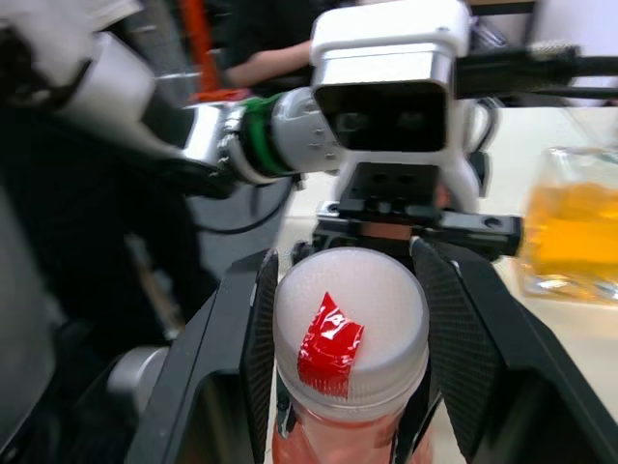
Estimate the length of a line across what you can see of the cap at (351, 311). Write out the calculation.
Real size ~ 4.2 cm
Opposite edges: (351, 247), (351, 420)
Size in pixels = 420 - 247 = 173 px
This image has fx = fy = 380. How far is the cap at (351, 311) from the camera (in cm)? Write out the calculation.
Depth = focal length * real size / size in pixels = 380 * 4.2 / 173 = 9.2 cm
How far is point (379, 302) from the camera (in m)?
0.090
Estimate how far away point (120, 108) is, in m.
0.246
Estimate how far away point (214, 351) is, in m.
0.061
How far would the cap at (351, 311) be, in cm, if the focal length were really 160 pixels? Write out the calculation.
Depth = focal length * real size / size in pixels = 160 * 4.2 / 173 = 3.9 cm
